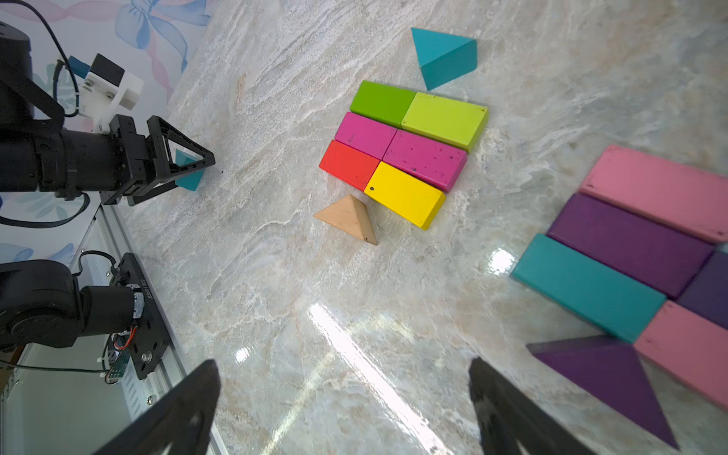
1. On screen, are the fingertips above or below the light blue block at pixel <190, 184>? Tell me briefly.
The fingertips appear below the light blue block at pixel <190, 184> in the camera image.
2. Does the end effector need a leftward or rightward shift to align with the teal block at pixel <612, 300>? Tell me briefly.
Right, I think.
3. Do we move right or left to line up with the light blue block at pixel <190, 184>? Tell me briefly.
Left!
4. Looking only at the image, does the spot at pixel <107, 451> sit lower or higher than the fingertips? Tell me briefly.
In the image, the spot at pixel <107, 451> appears lower than the fingertips.
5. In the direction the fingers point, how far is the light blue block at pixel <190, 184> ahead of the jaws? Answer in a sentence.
It's 0.297 metres.
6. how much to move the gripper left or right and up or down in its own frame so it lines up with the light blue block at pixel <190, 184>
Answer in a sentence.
Shift 0.233 metres to the left and 0.026 metres down.
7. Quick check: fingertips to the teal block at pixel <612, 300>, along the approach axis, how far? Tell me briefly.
Around 0.046 metres to go.
